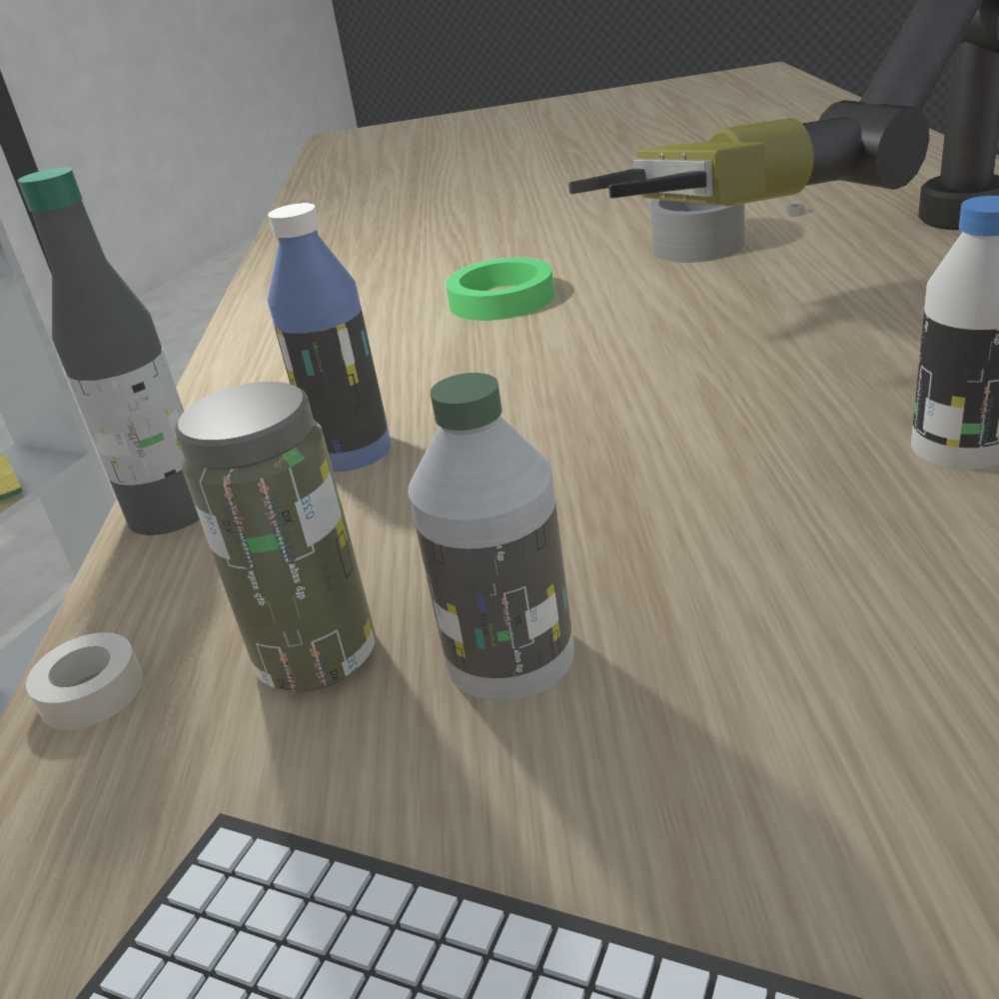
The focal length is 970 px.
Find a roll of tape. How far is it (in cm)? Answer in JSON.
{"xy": [91, 694], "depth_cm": 49.2}
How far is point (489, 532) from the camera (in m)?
0.42
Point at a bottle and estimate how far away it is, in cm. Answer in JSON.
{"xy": [491, 546], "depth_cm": 42.5}
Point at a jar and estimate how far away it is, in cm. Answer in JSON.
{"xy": [277, 532], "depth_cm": 44.3}
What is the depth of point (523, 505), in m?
0.42
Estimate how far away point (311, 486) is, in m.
0.45
